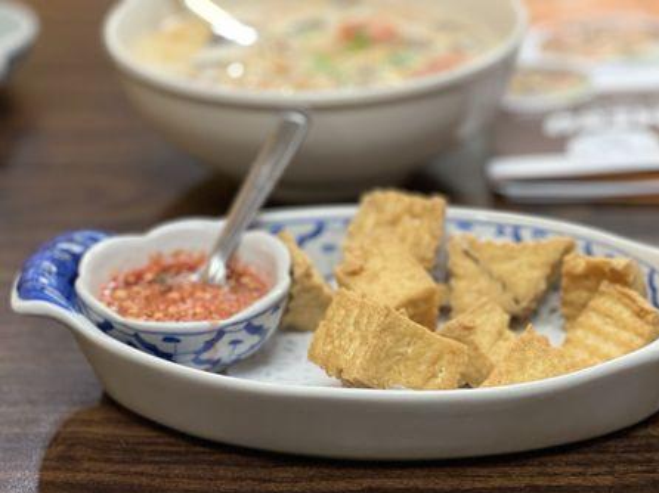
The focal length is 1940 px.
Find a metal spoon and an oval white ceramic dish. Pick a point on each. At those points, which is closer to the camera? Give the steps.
Metal spoon: at (254, 192), depth ≈ 78.6 cm
Oval white ceramic dish: at (420, 419), depth ≈ 66.8 cm
Depths: 66.8 < 78.6
Closer to the camera: oval white ceramic dish
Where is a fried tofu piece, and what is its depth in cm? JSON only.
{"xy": [383, 347], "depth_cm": 68.7}
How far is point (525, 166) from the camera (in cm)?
91.0
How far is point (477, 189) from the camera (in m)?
0.916
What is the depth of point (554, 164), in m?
0.908
